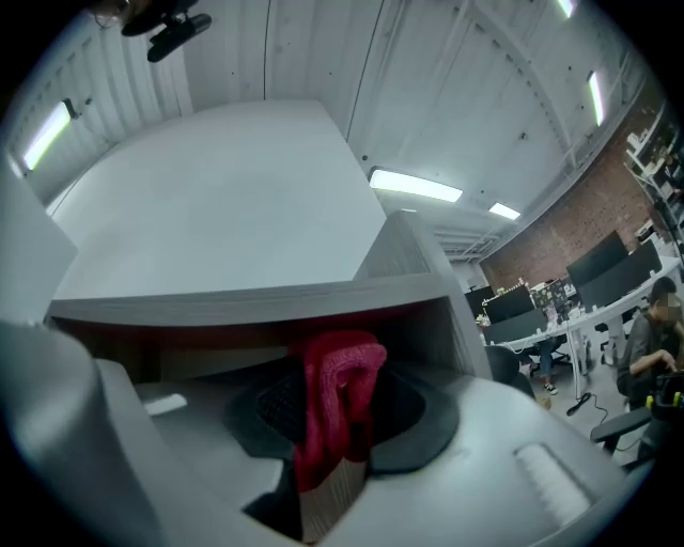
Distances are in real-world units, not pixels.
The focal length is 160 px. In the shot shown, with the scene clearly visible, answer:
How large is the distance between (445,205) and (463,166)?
69.8cm

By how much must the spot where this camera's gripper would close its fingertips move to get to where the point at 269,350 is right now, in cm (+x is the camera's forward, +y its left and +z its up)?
(4.4, 6.8, -2.8)

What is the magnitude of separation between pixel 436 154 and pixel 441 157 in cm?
10.2

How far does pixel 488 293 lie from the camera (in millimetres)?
3007

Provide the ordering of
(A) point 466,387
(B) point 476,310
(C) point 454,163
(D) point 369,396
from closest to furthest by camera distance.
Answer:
(A) point 466,387 < (D) point 369,396 < (C) point 454,163 < (B) point 476,310

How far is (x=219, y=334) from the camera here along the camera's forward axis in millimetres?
69

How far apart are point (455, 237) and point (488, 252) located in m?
1.825

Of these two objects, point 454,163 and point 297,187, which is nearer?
point 297,187

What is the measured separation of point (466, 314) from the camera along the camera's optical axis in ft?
0.199

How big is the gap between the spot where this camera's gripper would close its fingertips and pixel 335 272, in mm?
119

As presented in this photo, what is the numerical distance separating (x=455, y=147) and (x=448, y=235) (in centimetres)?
190.8

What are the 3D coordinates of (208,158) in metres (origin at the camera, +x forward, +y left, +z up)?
(0.302, 0.353, 0.303)

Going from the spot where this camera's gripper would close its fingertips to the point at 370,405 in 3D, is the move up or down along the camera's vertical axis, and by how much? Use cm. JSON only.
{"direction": "down", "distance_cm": 2.5}

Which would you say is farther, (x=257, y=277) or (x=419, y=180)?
(x=419, y=180)

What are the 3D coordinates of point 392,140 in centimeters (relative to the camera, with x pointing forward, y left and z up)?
(136.0, -52.2, 137.2)

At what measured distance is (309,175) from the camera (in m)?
0.316

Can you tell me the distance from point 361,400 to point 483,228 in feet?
14.284

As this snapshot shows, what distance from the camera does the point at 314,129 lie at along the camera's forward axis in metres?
0.485

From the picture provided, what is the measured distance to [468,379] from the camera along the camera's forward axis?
53mm

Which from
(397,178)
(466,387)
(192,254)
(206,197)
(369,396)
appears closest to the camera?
(466,387)

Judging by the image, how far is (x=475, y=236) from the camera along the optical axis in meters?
3.157

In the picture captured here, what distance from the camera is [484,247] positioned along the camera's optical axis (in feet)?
11.463

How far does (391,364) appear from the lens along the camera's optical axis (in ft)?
0.262

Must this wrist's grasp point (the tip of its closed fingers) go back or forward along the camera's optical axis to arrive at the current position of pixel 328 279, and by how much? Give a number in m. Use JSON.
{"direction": "forward", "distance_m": 0.100}

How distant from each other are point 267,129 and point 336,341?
27.61 inches

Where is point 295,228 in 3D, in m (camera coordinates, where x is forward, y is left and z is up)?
(0.238, 0.072, 0.069)
